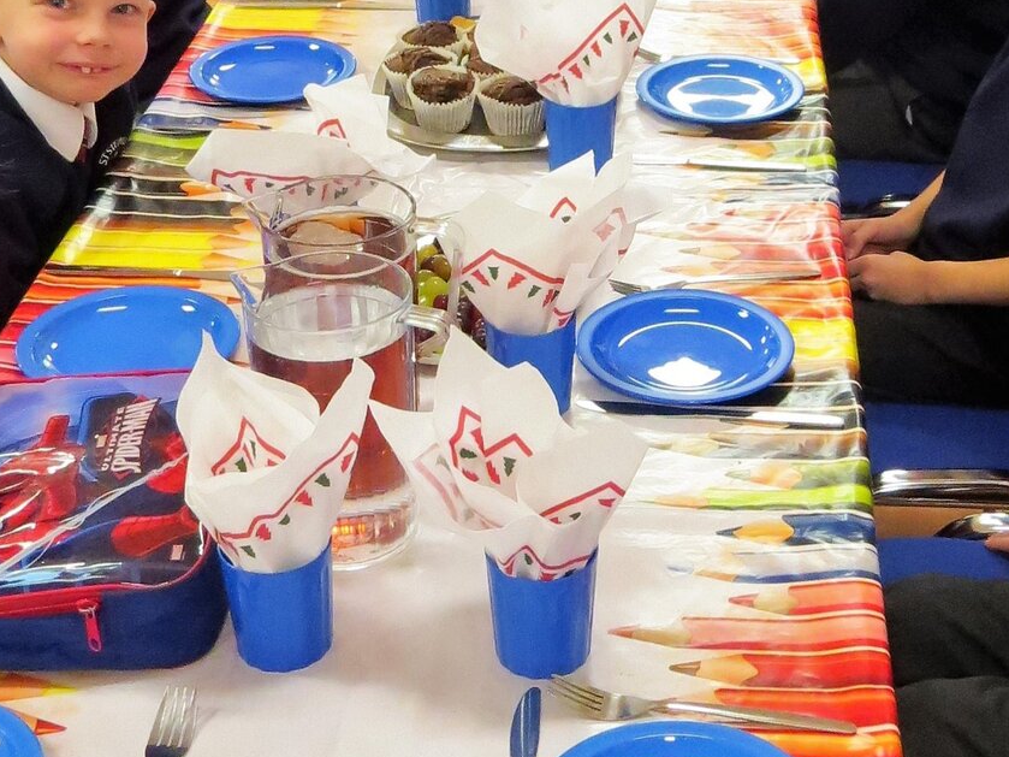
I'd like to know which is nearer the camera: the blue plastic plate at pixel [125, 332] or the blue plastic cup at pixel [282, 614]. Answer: blue plastic cup
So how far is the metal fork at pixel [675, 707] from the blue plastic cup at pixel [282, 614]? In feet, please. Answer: 0.8
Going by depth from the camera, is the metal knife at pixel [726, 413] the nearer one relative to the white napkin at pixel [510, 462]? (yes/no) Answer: No.
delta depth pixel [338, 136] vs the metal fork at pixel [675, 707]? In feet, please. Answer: 1.2
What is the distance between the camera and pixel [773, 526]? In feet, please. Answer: 5.3
